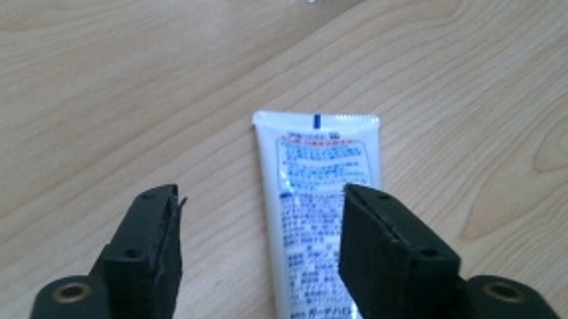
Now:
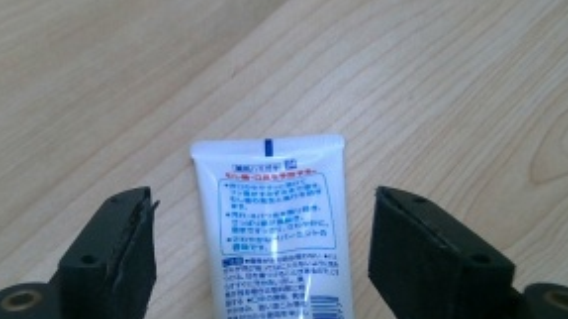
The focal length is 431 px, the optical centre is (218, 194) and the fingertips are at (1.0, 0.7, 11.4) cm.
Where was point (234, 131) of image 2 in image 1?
[288, 108]
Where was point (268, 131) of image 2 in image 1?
[317, 110]
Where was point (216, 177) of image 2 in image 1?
[274, 138]
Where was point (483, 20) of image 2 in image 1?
[493, 47]
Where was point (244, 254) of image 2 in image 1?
[298, 190]
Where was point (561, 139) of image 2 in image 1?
[558, 140]
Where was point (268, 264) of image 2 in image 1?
[318, 198]
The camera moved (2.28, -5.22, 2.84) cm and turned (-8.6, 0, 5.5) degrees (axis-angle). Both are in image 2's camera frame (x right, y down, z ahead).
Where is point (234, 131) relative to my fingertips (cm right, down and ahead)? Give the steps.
In image 1: (288, 108)
Lens distortion: small
Without the rotation = (288, 108) rotated by (8.6, 0, -5.5) degrees = (279, 31)
Shift in y = 31 - 131 = -100 px
Pixels from centre = 31 - 194 = -163 px
Depth = (focal length * move down - pixels from centre * move ahead) / shift = (431 * (-5.22) - (-163) * 2.84) / (-100) = (-2249.82 - (-462.92)) / (-100) = -1786.9 / (-100) = 17.9 cm
Right of the camera = (x - centre x) * depth / focal length = (234 - 218) * 17.9 / 431 = 0.7 cm
Down from the camera = (y - centre y) * depth / focal length = (131 - 194) * 17.9 / 431 = -2.6 cm
Offset = (right, down, depth) - fingertips = (0.7, -2.6, 17.9) - (1.0, 0.7, 11.4) = (-0.3, -3.3, 6.5) cm
Between the fingers? no
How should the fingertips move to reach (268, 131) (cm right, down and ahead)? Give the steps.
In image 1: (317, 110)
Lens distortion: small
Without the rotation = (317, 110) rotated by (8.6, 0, -5.5) degrees = (309, 31)
Shift in y = 31 - 131 = -100 px
Pixels from centre = 31 - 194 = -163 px
Depth = (focal length * move down - pixels from centre * move ahead) / shift = (431 * (-5.22) - (-163) * 2.84) / (-100) = (-2249.82 - (-462.92)) / (-100) = -1786.9 / (-100) = 17.9 cm
Right of the camera = (x - centre x) * depth / focal length = (268 - 218) * 17.9 / 431 = 2.1 cm
Down from the camera = (y - centre y) * depth / focal length = (131 - 194) * 17.9 / 431 = -2.6 cm
Offset = (right, down, depth) - fingertips = (2.1, -2.6, 17.9) - (1.0, 0.7, 11.4) = (1.1, -3.3, 6.5) cm
Between the fingers? no
